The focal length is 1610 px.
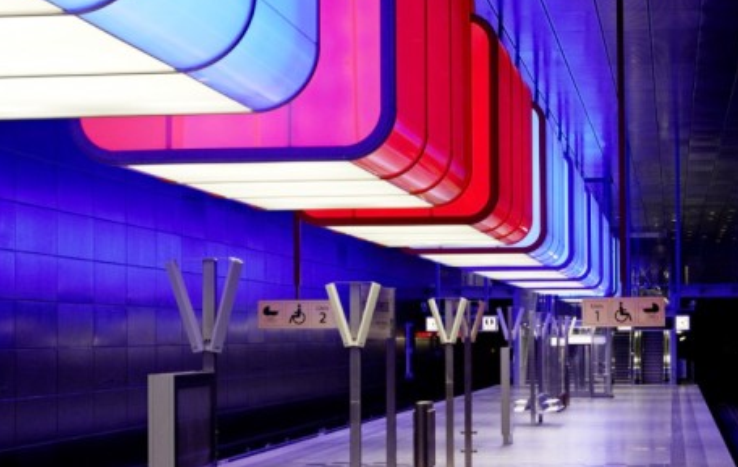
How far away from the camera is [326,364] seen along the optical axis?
41.5m

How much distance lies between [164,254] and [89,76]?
19.7 m

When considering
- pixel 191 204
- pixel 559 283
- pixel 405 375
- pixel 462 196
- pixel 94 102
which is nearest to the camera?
pixel 94 102

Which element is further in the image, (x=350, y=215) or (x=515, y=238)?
(x=515, y=238)

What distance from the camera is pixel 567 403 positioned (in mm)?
40824

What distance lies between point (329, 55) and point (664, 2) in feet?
37.7

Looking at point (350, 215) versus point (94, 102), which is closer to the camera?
point (94, 102)

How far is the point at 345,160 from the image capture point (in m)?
11.8

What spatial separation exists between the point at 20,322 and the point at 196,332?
36.2 ft

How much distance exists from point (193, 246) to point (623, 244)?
31.1 ft

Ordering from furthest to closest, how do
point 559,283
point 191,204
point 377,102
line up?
point 559,283
point 191,204
point 377,102

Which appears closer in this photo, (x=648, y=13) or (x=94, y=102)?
(x=94, y=102)

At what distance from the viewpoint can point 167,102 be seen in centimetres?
903

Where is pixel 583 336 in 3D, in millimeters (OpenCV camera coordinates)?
(5960, 2880, 44960)

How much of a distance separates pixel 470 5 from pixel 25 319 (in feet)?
26.6

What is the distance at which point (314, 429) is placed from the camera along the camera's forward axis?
3930 cm

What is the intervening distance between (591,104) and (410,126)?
65.7 feet

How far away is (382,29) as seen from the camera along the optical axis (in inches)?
454

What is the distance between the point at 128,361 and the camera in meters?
25.7

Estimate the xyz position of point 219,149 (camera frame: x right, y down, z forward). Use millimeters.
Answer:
(-1115, -627, 12002)

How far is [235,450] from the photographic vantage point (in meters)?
31.9

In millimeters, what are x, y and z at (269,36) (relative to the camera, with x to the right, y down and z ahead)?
(-528, -1046, 8551)

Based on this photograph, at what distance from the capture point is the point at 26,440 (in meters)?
21.0
